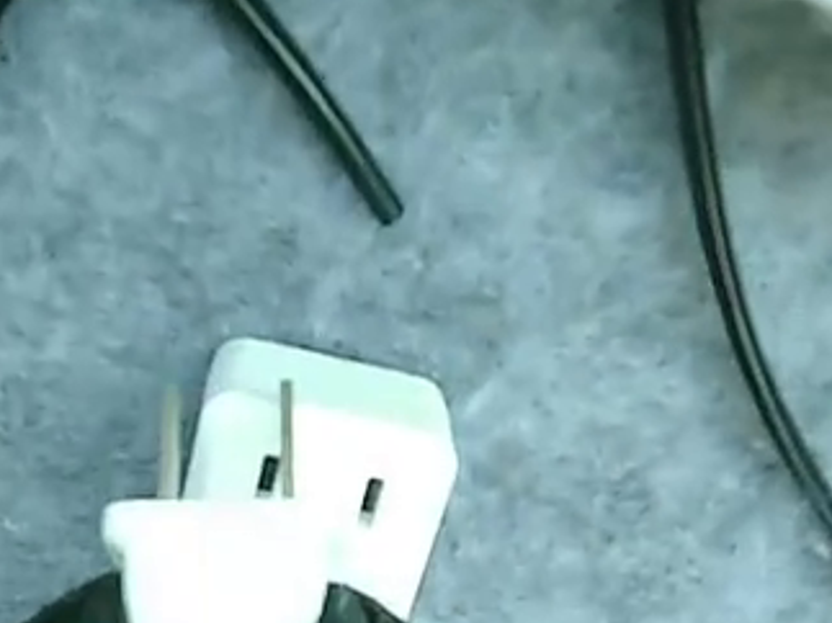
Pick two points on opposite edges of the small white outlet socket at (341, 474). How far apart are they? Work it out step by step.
Actual size ≈ 3.0 cm
Edge pixels: (196, 427), (444, 507)
Size in pixels = √((444 − 196)² + (507 − 427)²) = 261 px
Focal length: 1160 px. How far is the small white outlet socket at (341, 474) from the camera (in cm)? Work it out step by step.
Distance = focal length × actual size ÷ size in pixels = 1160 × 3.0 ÷ 261 = 13.3 cm
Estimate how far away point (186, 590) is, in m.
0.120
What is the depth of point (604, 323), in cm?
13.9
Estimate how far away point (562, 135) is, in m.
0.128
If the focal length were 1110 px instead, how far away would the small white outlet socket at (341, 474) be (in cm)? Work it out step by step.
Distance = focal length × actual size ÷ size in pixels = 1110 × 3.0 ÷ 261 = 12.8 cm
